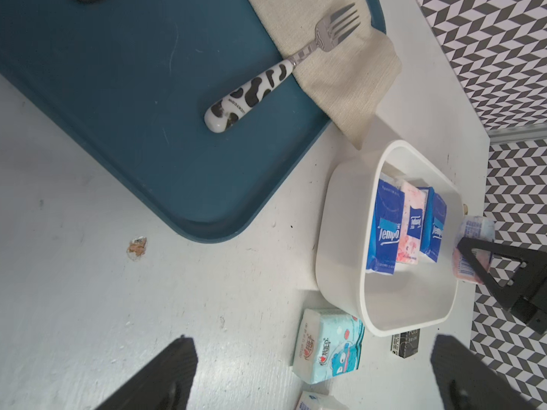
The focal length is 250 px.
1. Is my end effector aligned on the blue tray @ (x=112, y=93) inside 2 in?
No
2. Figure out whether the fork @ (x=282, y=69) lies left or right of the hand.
Left
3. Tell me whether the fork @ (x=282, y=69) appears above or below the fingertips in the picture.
Above
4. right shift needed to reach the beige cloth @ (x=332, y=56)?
Yes
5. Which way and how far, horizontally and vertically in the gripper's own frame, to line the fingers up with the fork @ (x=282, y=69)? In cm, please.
Left 1.1 cm, up 8.1 cm
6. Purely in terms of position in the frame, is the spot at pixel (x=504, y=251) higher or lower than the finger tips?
Higher
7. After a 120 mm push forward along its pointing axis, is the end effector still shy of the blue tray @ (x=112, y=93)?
No
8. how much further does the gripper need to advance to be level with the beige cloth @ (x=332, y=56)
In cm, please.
20.9 cm
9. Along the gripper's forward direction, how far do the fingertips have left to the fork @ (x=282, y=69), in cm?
15.5 cm
